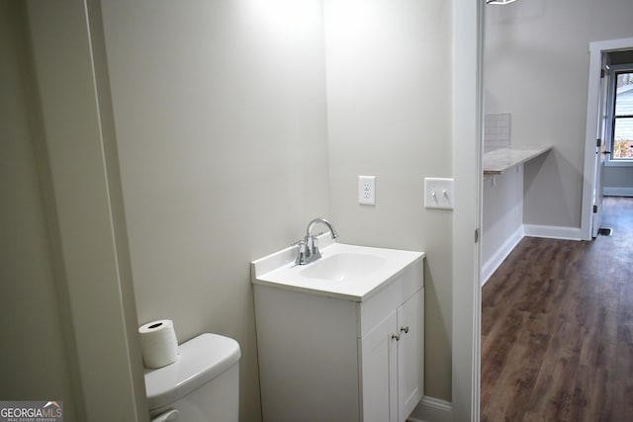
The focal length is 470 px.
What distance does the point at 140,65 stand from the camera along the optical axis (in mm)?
1395

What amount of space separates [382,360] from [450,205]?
0.69 metres

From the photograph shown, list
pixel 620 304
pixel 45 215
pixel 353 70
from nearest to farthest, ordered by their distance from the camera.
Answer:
pixel 45 215 → pixel 353 70 → pixel 620 304

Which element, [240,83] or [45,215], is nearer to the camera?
[45,215]

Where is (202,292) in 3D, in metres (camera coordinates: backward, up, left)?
(-1.64, -0.28, 0.40)

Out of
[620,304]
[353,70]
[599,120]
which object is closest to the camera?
[353,70]

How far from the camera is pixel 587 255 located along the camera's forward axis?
4805mm

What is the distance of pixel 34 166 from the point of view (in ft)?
1.55

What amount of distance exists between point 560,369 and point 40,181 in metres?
2.90

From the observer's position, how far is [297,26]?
1985mm

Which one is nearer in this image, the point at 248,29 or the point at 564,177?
the point at 248,29

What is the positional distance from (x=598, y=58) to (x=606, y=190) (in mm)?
3977

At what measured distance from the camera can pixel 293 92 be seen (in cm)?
201

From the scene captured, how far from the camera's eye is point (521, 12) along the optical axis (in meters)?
5.29

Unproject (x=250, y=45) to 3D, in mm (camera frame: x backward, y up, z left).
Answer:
(-1781, 622, 248)

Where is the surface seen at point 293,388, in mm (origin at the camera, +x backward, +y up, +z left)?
(-1847, -696, 91)

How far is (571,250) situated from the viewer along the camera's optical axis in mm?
5016

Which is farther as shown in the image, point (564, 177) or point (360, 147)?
point (564, 177)

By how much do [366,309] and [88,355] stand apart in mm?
1212

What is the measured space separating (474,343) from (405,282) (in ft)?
1.38

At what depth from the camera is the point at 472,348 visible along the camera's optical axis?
2006mm

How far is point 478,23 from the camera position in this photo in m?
1.81

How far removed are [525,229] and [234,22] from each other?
4.98 metres
